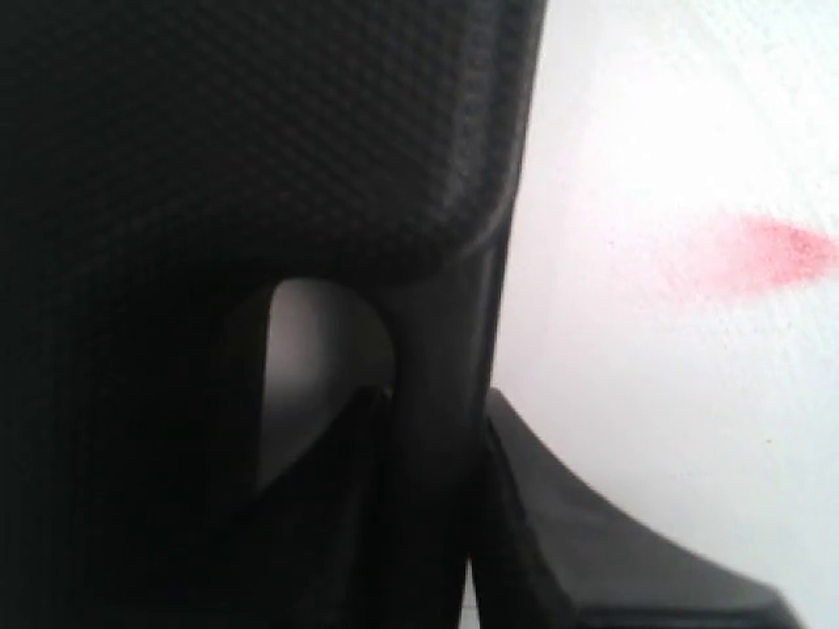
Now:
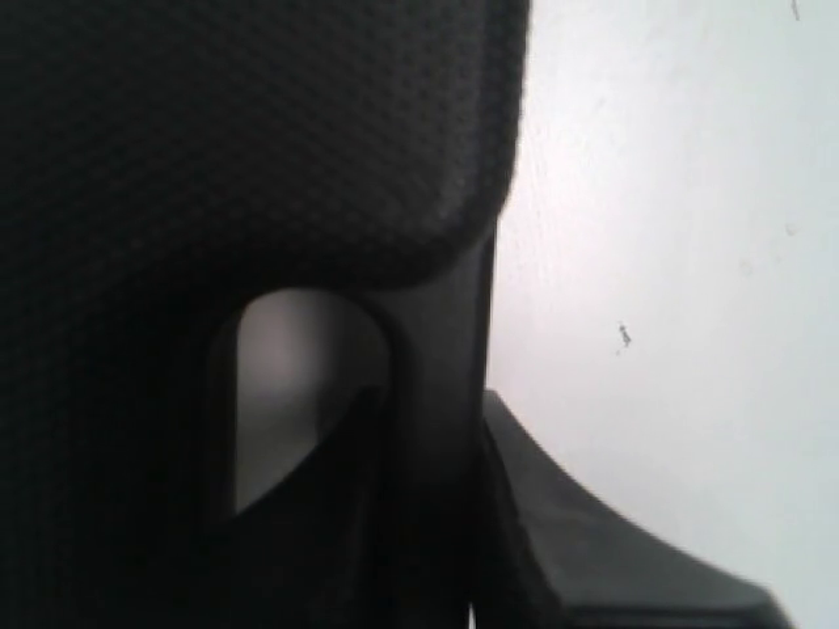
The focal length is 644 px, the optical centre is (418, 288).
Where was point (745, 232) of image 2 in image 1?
out of view
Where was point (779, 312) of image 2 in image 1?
out of view
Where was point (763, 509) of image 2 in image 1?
out of view
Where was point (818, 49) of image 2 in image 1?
out of view
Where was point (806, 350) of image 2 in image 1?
out of view
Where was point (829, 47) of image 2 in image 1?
out of view
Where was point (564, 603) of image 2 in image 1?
on the gripper
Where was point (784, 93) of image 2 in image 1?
out of view
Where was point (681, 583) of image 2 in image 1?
on the gripper
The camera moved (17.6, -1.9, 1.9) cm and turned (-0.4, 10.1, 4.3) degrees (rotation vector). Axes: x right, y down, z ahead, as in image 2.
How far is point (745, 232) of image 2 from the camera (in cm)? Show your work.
Same point in image 1: out of view, so can't triangulate
Depth ~ 13.5 cm
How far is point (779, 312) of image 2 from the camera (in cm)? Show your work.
Same point in image 1: out of view, so can't triangulate
Depth ~ 13.9 cm
